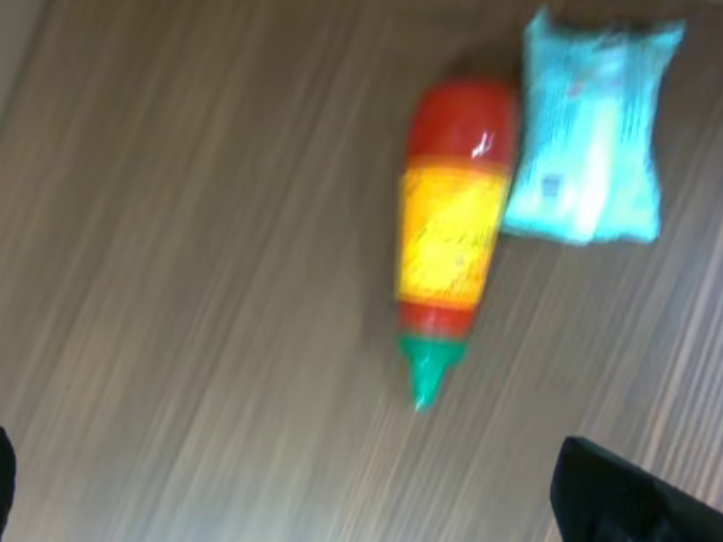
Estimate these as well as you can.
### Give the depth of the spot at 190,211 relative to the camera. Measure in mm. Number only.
387

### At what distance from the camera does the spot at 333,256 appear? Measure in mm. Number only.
371

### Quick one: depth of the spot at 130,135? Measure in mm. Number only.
400

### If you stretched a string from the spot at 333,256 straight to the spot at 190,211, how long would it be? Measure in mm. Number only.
109

